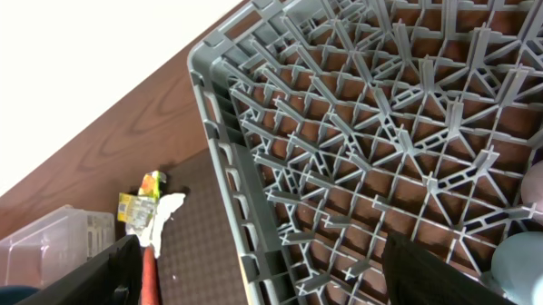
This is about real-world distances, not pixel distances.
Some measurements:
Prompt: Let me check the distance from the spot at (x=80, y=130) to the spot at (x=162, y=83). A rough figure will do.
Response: 0.31 meters.

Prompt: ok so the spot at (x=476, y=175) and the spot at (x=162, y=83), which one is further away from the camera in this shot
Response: The spot at (x=162, y=83).

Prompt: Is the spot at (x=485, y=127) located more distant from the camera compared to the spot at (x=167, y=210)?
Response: No.

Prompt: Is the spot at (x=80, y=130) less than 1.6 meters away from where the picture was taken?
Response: Yes.

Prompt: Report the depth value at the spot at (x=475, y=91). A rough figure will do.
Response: 0.34 meters.

